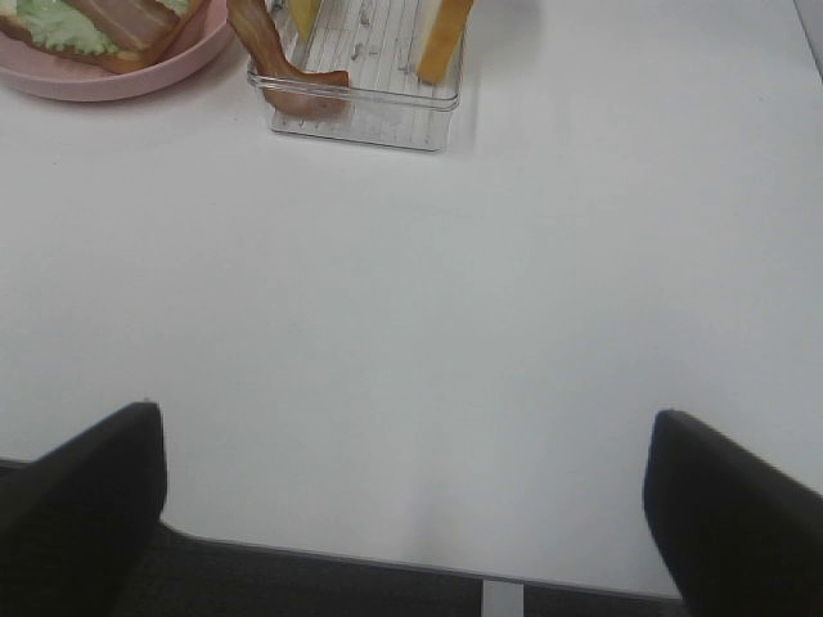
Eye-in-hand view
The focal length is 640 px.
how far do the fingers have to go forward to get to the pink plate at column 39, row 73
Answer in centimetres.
36.4 cm or so.
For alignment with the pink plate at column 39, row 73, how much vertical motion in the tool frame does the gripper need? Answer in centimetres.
Just 4.9 cm up.
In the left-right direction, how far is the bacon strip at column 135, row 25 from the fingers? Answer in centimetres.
17.8 cm left, more or less.
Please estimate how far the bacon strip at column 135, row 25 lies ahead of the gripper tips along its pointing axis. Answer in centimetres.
Approx. 37.3 cm.
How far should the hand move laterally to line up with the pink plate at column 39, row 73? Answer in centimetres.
24.4 cm left, roughly.
